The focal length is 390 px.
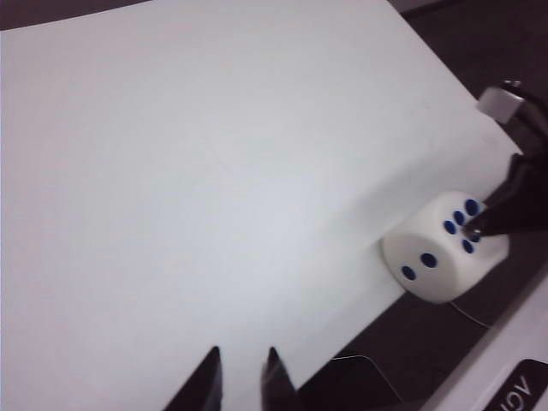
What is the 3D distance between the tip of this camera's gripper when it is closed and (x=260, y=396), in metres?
0.25

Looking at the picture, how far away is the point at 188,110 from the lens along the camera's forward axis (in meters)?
0.41

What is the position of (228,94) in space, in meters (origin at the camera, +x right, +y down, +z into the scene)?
(-0.060, -0.126, 0.437)

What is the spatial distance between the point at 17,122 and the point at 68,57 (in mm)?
91

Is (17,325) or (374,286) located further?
(374,286)

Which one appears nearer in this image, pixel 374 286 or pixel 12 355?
pixel 12 355

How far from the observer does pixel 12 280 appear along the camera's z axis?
11.74 inches

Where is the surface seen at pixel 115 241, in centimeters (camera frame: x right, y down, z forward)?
(-14.2, 2.9, 33.3)

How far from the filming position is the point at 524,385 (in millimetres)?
326

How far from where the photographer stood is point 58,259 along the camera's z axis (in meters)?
0.31

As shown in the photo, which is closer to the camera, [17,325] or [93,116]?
[17,325]

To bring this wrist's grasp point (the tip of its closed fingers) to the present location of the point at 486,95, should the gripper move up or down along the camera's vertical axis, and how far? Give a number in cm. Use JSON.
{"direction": "up", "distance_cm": 13.0}

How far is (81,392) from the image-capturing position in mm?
279

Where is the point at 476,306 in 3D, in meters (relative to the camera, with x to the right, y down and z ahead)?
(0.568, 0.293, 1.138)

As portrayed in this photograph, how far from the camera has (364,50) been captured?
53.5 centimetres

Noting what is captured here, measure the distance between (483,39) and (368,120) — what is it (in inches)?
62.11

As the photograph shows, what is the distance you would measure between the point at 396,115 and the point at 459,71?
1276 mm

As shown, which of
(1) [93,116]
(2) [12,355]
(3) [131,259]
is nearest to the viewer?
(2) [12,355]

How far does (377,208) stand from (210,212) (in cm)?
18.2

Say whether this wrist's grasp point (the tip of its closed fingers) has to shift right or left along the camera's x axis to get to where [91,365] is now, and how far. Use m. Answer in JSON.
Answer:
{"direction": "left", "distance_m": 0.131}

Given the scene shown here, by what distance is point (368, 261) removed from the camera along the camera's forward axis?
0.40 m

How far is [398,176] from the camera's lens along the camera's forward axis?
1.493ft

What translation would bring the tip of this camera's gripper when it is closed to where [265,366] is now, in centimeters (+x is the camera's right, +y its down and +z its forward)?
(-0.4, 9.5, 22.9)

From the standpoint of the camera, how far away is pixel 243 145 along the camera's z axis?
41.4 centimetres

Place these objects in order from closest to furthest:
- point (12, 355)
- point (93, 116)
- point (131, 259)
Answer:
1. point (12, 355)
2. point (131, 259)
3. point (93, 116)

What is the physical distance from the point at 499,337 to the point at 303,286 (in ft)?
0.59

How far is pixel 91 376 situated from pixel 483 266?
0.32 m
